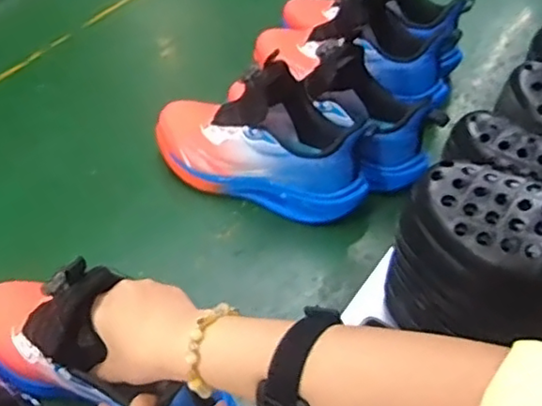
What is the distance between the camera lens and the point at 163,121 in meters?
0.73

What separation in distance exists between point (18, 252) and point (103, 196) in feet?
0.38

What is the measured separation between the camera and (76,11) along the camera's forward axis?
3.595 feet

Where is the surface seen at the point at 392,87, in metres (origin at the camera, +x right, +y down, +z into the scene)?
(0.145, -0.138, 0.760)

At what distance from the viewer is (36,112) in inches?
34.47

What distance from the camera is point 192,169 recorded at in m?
0.71

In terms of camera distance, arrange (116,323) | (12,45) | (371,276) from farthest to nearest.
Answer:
(12,45)
(371,276)
(116,323)

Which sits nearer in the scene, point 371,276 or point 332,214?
point 371,276

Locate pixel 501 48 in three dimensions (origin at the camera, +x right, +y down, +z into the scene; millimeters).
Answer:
(337, -226, 936)

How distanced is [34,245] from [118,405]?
29.6 cm

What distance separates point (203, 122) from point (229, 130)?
4.9cm

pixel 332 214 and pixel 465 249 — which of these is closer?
pixel 465 249

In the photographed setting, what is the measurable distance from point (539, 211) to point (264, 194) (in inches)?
12.60

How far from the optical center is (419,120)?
2.179 feet

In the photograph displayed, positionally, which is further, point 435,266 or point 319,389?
point 435,266

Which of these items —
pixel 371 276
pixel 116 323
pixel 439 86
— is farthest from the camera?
pixel 439 86

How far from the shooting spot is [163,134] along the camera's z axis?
2.391 ft

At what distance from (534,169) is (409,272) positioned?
12.5 cm

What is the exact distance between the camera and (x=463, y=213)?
18.05 inches

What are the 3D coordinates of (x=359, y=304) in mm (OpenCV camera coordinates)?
(85, 98, 599)

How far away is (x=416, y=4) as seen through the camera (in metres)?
0.88

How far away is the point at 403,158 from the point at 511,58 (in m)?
0.34

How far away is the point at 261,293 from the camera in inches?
24.44
